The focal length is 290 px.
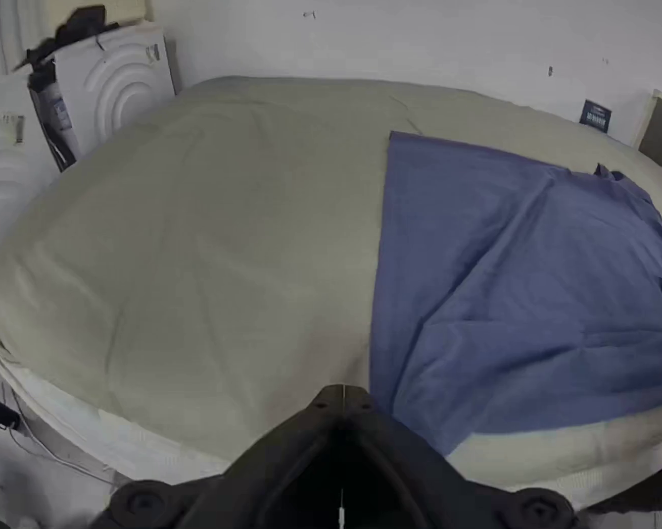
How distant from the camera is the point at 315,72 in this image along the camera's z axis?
98.9cm

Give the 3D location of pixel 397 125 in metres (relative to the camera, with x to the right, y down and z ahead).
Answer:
(0.130, -0.278, 0.518)

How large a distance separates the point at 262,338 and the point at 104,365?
0.152 m

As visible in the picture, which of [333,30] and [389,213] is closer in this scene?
[389,213]

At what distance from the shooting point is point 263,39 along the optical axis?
90.8 cm

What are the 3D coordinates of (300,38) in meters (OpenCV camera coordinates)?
(-0.131, -0.880, 0.891)

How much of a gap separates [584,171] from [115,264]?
0.849 m

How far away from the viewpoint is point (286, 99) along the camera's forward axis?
66.4 centimetres

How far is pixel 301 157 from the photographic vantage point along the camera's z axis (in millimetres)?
418

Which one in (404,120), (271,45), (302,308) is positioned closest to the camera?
(302,308)

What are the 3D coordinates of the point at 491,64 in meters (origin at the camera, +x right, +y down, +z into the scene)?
(0.609, -0.784, 0.816)

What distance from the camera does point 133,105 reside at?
777mm

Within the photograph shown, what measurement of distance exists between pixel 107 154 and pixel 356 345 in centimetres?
70.8

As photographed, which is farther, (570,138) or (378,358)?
(570,138)

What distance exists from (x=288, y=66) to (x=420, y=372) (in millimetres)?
1206

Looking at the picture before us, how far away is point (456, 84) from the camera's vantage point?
91.0cm

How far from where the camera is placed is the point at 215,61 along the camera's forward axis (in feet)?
3.233

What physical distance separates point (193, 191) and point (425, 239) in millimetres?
313

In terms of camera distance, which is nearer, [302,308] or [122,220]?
[302,308]

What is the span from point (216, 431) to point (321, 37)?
3.996ft

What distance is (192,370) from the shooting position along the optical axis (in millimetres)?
199

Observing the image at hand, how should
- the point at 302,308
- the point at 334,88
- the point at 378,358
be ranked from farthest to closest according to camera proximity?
the point at 334,88
the point at 302,308
the point at 378,358

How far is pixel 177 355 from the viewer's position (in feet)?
0.677
